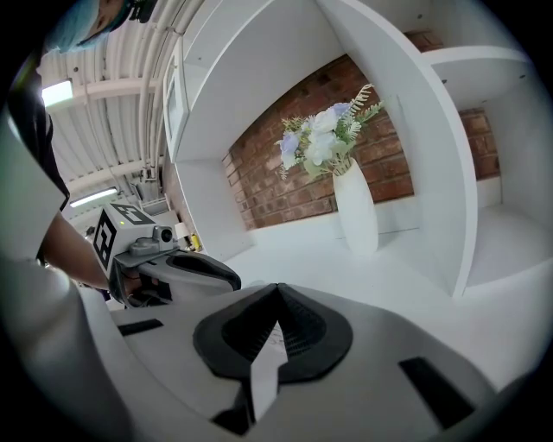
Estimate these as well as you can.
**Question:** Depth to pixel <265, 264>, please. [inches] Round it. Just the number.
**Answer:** 16

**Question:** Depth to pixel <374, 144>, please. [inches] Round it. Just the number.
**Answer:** 12

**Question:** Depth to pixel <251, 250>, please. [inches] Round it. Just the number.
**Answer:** 23

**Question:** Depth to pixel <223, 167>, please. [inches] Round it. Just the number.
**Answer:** 25

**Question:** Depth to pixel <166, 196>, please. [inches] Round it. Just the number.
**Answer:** 96

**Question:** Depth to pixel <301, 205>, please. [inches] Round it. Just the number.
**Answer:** 21

